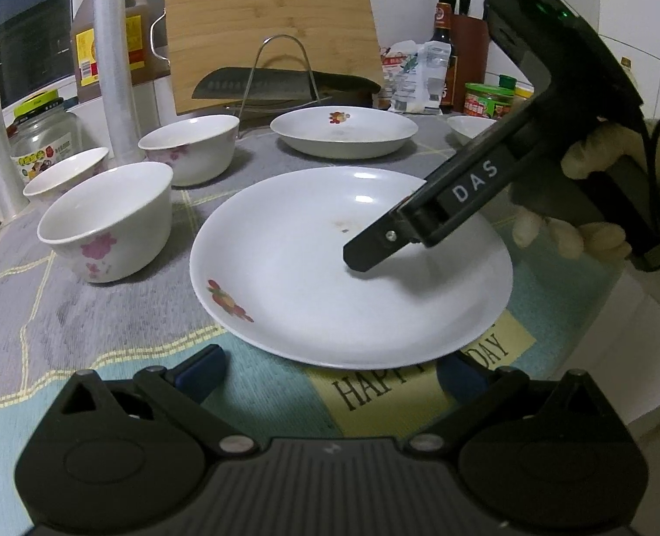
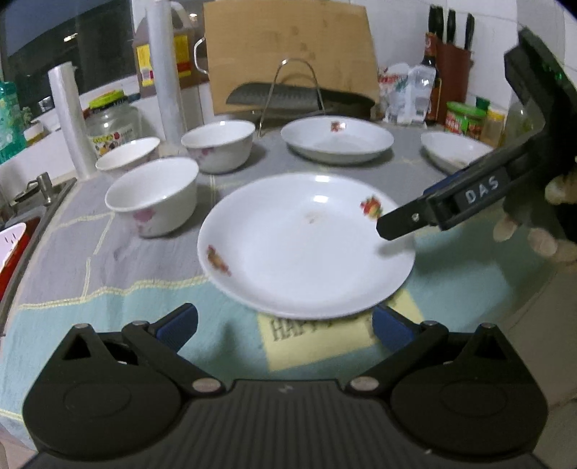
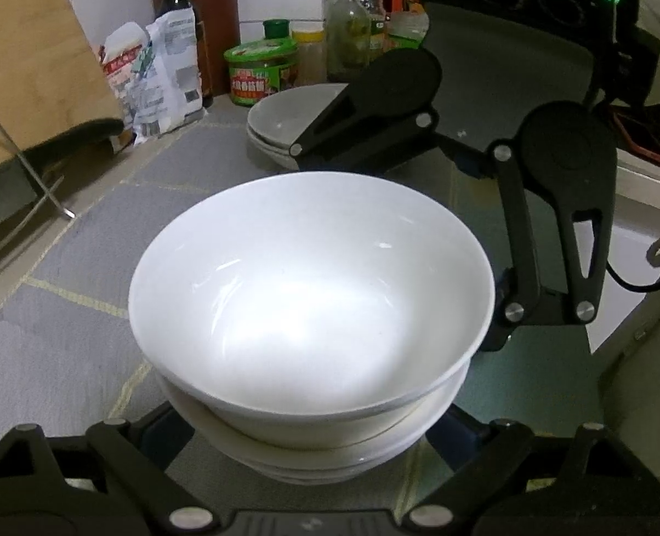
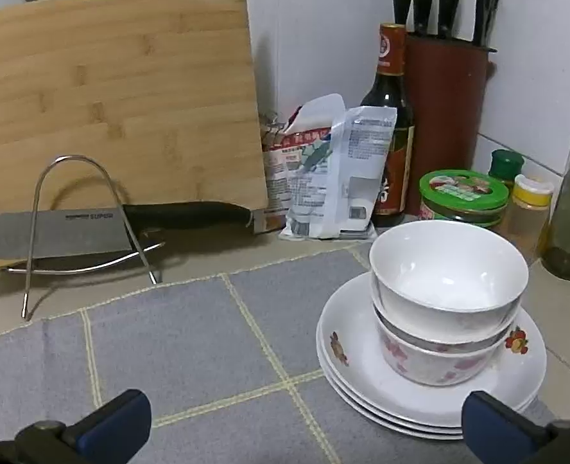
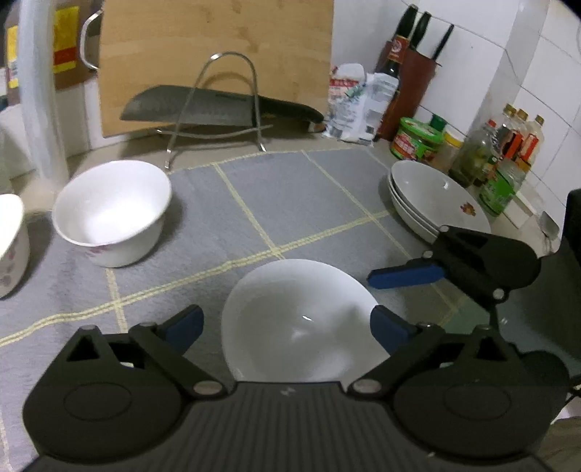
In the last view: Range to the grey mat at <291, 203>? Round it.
About 0.32 meters.
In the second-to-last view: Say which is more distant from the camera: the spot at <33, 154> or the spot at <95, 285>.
The spot at <95, 285>.
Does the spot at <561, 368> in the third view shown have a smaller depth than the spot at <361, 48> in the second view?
Yes.
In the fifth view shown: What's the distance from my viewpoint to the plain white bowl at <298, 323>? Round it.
About 0.19 meters.
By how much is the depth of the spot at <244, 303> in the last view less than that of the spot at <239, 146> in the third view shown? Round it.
0.26 meters.
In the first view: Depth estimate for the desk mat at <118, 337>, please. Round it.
About 0.15 meters.
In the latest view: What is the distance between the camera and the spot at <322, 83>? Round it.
About 0.39 meters.
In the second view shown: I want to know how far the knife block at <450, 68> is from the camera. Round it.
About 0.47 meters.
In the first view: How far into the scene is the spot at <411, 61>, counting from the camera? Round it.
About 0.50 meters.
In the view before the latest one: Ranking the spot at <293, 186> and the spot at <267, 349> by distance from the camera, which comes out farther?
The spot at <293, 186>.
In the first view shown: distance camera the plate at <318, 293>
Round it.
About 0.18 meters.
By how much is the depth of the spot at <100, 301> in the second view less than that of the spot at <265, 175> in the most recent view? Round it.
0.15 meters.
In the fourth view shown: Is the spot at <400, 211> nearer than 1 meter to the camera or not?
Yes.
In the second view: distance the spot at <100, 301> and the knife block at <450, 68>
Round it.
About 0.80 meters.
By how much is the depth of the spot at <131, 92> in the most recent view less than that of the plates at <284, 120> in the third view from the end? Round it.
0.17 meters.
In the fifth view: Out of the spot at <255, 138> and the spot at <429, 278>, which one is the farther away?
The spot at <255, 138>.
